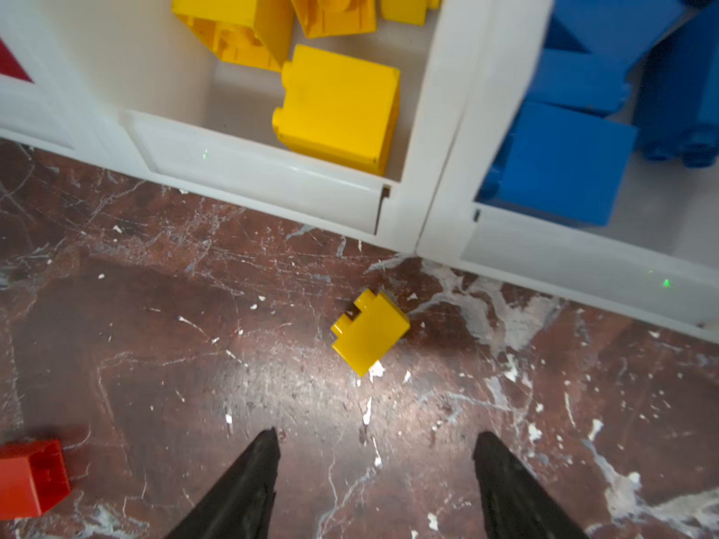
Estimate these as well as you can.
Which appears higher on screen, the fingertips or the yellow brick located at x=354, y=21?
the yellow brick located at x=354, y=21
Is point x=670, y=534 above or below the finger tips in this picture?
below
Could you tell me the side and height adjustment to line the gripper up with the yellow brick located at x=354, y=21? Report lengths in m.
0.01 meters left; 0.12 meters up
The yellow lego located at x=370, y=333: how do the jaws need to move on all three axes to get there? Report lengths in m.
0.00 meters right; 0.00 meters up; 0.05 meters forward
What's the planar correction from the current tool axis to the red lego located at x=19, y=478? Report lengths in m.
0.18 meters left; 0.08 meters down
